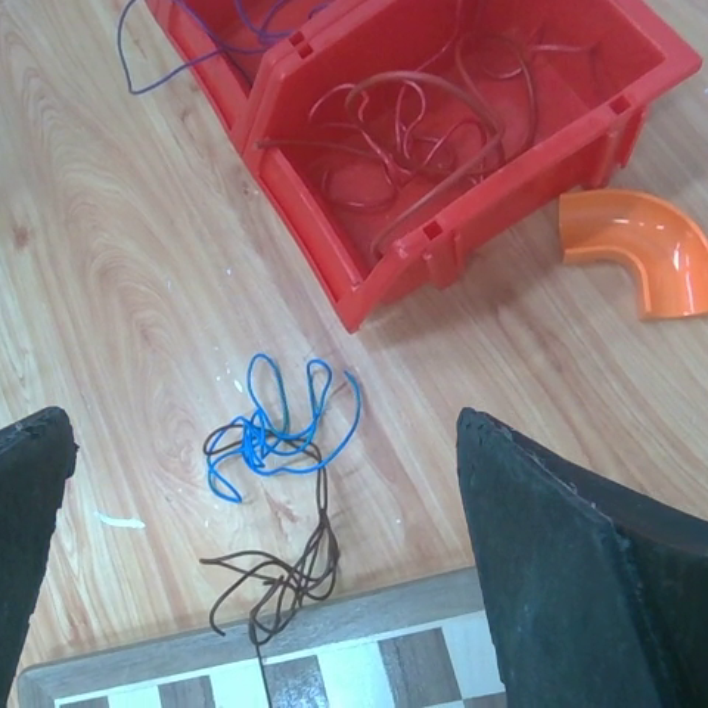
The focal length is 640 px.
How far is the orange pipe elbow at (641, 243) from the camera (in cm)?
31.0
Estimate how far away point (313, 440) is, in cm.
34.6
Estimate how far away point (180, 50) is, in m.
0.383
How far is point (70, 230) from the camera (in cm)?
42.7
